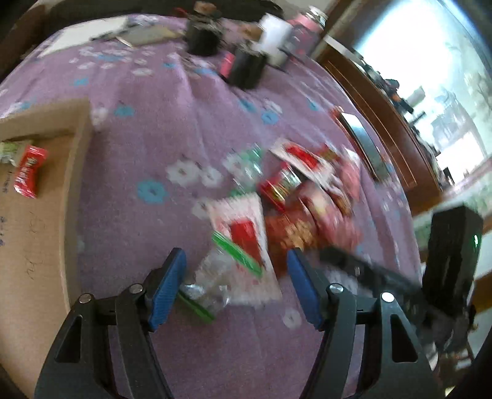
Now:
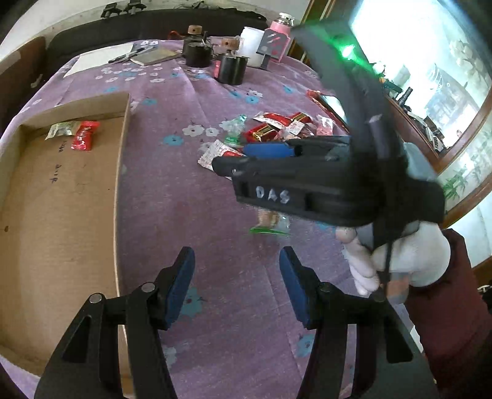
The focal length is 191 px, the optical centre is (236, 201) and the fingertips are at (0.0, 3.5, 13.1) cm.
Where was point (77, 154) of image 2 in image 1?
[22, 202]
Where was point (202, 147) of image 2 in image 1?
[196, 210]
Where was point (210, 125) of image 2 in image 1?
[209, 163]
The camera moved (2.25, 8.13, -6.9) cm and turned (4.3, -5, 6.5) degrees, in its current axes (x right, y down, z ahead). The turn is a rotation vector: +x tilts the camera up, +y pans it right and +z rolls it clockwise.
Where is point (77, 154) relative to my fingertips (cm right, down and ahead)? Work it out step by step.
Match in image 1: (22, 202)
Lens distortion: too large to triangulate
Depth by eye ≈ 15.8 cm
Right of the camera ≈ -18.5 cm
Down from the camera ≈ -5.4 cm
Offset = (right, down, depth) − fingertips = (-18.5, -5.4, 15.8) − (0.0, 3.5, 13.1) = (-18.5, -8.9, 2.7) cm
Between the fingers? no
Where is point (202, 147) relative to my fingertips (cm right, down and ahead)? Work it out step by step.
Match in image 1: (196, 210)
Lens distortion: small
With the camera's turn undone = (196, 210) rotated by (-4.3, 5, -6.5) degrees = (215, 228)
Disparity in y = 228 − 147 = 81 px
Pixels from centre = 228 − 201 = 27 px
Depth = (focal length × move down − pixels from centre × move ahead) ÷ disparity = (191 × 8.13 − 27 × (-6.9)) ÷ 81 = (1552.83 − (-186.3)) ÷ 81 = 1739.13 ÷ 81 = 21.5 cm
Right of the camera ≈ -4.0 cm
Down from the camera ≈ -6.3 cm
Offset = (right, down, depth) − fingertips = (-4.0, -6.3, 21.5) − (0.0, 3.5, 13.1) = (-4.0, -9.8, 8.4) cm
Between the fingers? no
